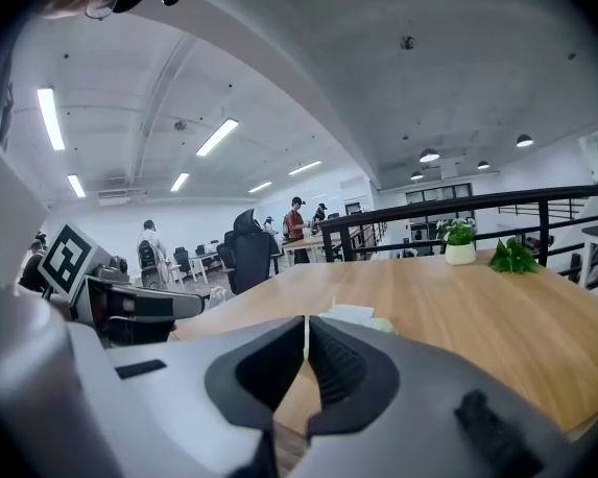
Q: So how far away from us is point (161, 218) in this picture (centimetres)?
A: 435.0 cm
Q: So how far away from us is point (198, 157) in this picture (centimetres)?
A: 396.8 cm
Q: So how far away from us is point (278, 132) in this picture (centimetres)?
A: 380.1 cm
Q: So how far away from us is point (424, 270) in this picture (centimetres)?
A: 50.4 cm
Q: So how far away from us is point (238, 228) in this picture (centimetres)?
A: 118.6 cm
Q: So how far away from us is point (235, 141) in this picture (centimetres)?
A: 377.8 cm
